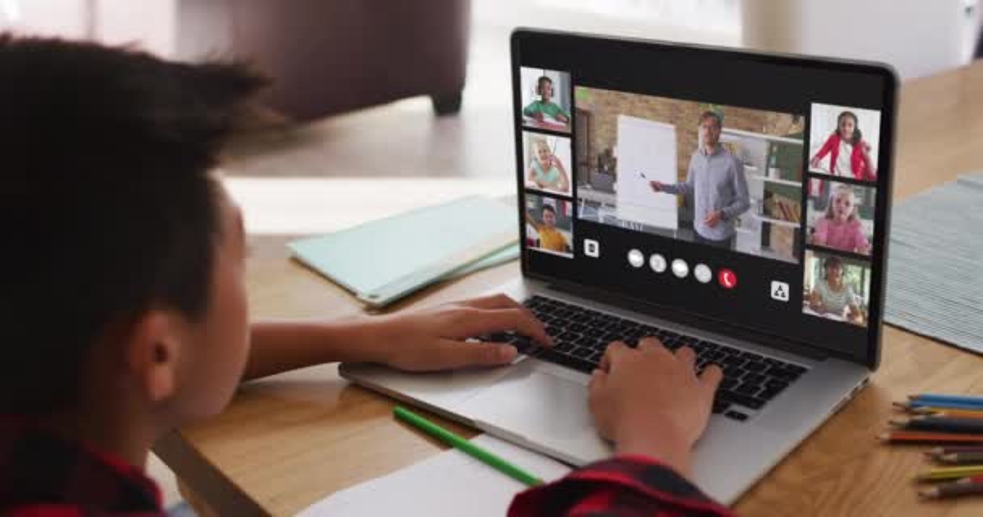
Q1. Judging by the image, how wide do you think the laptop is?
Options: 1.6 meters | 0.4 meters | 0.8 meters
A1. 0.4 meters

